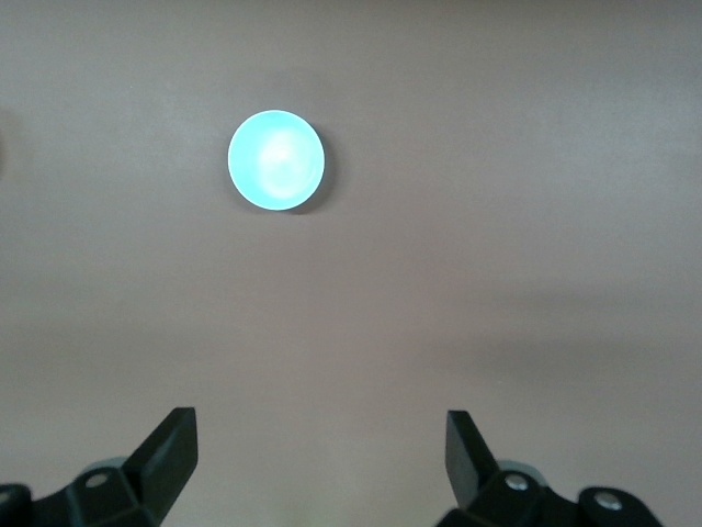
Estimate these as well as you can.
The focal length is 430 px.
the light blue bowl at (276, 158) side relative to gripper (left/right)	left
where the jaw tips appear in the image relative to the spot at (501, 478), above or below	above
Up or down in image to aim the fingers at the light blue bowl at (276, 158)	up
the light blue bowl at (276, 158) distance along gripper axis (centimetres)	41.1
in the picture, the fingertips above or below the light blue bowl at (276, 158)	below
